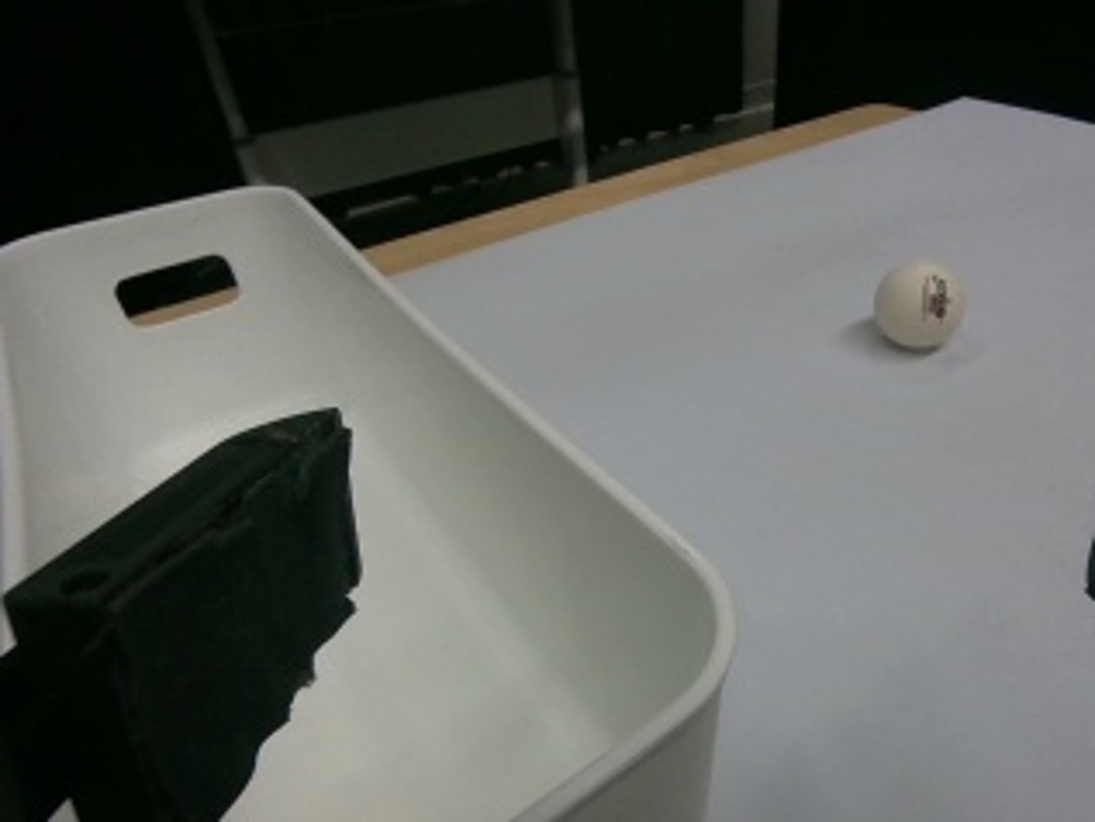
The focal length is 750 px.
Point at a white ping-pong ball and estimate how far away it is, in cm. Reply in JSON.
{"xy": [920, 291], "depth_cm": 32.8}
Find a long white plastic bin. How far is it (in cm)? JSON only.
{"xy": [509, 706], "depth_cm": 21.1}
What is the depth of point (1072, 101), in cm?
81.0
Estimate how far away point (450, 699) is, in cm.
21.4
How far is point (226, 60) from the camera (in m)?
1.477
